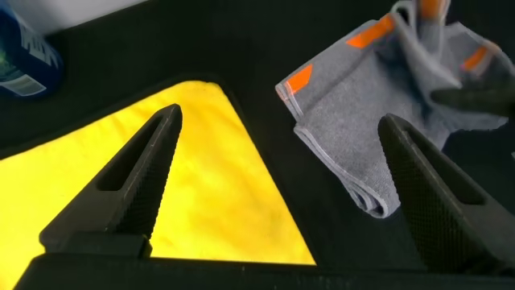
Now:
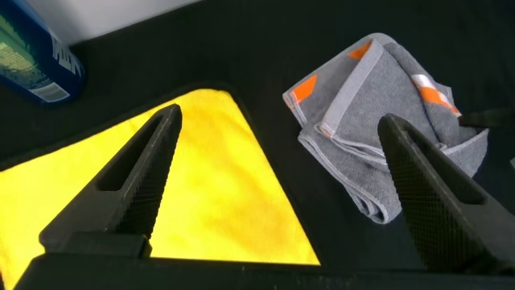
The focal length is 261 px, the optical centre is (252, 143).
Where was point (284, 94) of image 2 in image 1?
[277, 85]
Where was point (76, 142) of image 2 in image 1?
[54, 139]
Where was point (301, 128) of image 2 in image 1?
[295, 120]
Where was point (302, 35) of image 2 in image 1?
[297, 21]
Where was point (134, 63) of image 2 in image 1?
[117, 53]
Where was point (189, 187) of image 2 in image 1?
[177, 185]
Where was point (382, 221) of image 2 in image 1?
[381, 216]
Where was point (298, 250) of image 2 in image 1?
[292, 249]
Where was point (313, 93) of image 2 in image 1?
[308, 83]
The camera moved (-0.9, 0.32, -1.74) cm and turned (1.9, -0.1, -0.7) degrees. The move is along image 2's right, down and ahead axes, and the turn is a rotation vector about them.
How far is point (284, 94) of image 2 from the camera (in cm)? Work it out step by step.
Same point in image 1: (277, 85)
Lens distortion: small
Corrected for the turn = (277, 85) rotated by (-1.9, 0.1, 0.7) degrees = (278, 94)
Shift in x = 278 − 284 = -6 px, too small to triangulate
Estimated depth ≈ 32.5 cm
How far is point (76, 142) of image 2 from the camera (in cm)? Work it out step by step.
Same point in image 1: (54, 139)
Lens distortion: small
Corrected for the turn = (54, 139) rotated by (-1.9, 0.1, 0.7) degrees = (55, 145)
Shift in x = 55 − 76 = -21 px
Pixels from centre = 55 − 252 = -197 px
Depth = (focal length × move right − pixels from centre × move ahead) / shift = (261 × (-0.9) − (-197) × (-1.74)) / (-21) = (-234.9 − 342.78) / (-21) = -577.68 / (-21) = 27.5 cm
